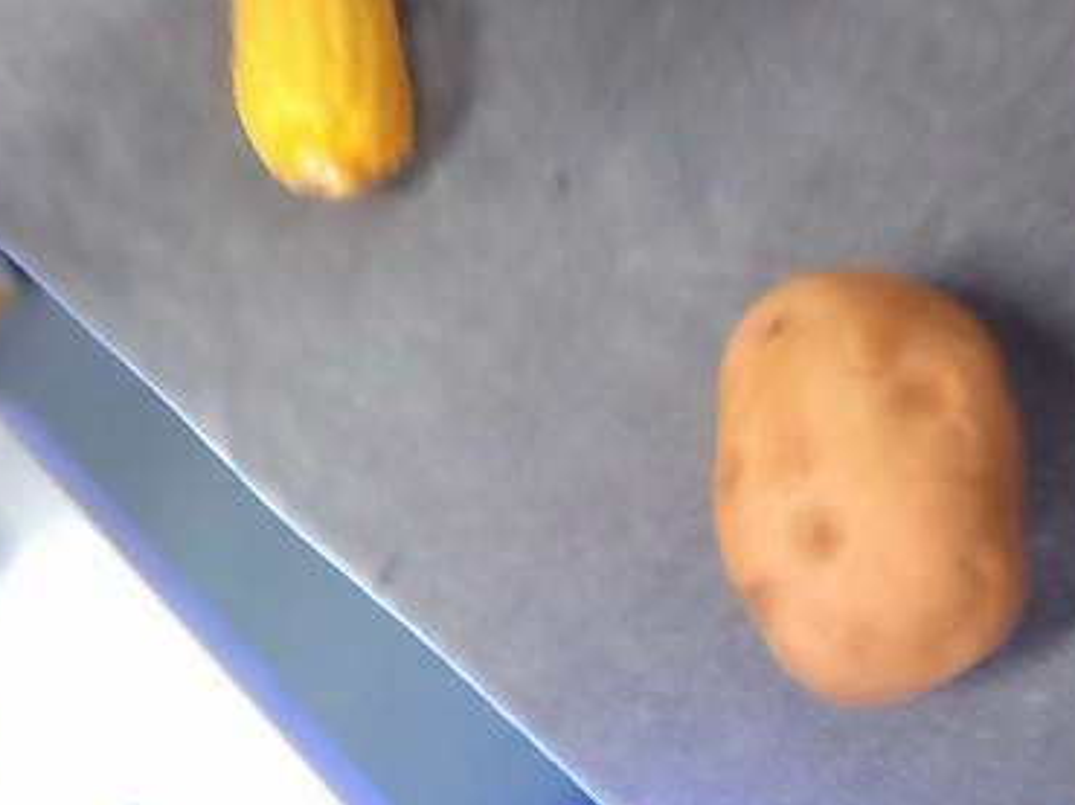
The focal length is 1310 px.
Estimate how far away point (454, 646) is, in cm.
34.9
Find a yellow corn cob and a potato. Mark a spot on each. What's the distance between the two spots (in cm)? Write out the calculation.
Yellow corn cob: pixel (318, 45), depth ≈ 35.5 cm
Potato: pixel (873, 446), depth ≈ 25.0 cm
Gap across the image ≈ 17.7 cm
Depth gap = 35.5 − 25.0 = 10.5 cm
Distance = √(gap across the image² + depth gap²) = √(17.7² + 10.5²) = 20.6 cm
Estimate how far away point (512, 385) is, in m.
0.353
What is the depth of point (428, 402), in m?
0.364
